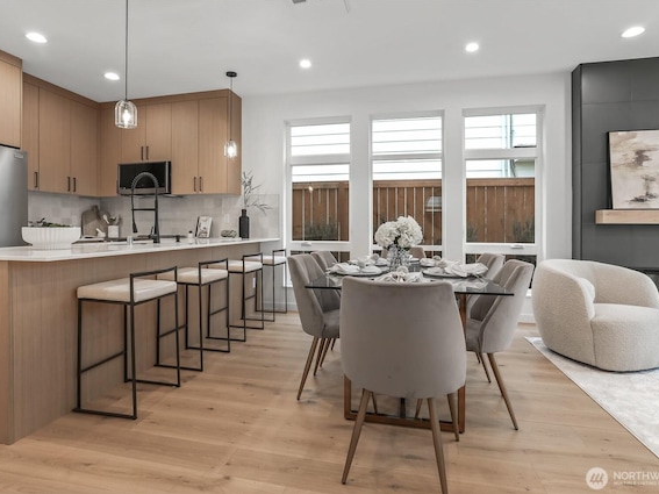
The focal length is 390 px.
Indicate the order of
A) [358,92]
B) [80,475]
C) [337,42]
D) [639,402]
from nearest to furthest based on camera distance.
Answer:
1. [80,475]
2. [639,402]
3. [337,42]
4. [358,92]

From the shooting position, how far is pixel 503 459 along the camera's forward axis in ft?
5.99

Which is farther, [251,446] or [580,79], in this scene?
[580,79]

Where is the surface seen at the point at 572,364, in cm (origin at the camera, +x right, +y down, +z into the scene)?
(192, 93, 313)

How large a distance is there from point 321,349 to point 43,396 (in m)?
1.65

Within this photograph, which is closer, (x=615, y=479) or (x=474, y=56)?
(x=615, y=479)

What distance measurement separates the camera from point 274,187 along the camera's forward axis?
4958mm

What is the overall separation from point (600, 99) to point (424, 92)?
175 cm

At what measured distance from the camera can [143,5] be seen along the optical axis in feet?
9.33

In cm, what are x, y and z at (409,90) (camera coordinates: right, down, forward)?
(93, -183, 457)

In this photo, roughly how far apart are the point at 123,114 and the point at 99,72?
2.05 m

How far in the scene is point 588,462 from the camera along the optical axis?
1.82 metres

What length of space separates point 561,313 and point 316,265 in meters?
2.03

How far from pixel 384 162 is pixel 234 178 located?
73.9 inches

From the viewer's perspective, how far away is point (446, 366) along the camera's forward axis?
156 centimetres

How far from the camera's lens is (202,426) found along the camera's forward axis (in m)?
2.10

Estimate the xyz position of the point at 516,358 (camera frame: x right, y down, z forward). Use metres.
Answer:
(1.55, 0.92, 3.26)

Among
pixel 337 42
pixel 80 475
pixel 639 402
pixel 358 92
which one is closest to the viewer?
pixel 80 475

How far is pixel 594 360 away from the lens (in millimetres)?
3003

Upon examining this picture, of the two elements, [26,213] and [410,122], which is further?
[410,122]

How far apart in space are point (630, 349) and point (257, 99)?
458 cm

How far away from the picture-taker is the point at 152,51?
3605 millimetres

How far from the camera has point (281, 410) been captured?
2.29m
